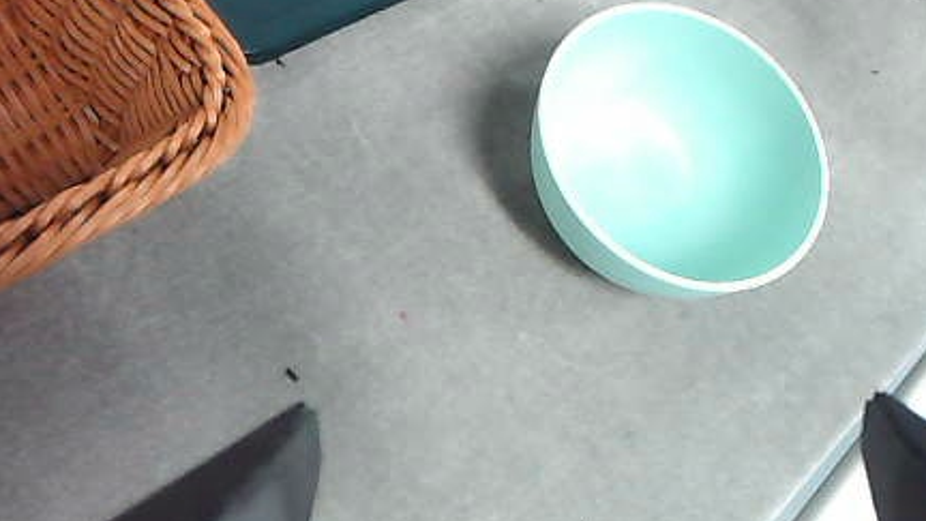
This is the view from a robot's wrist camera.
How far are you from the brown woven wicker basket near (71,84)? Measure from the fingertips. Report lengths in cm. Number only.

28.1

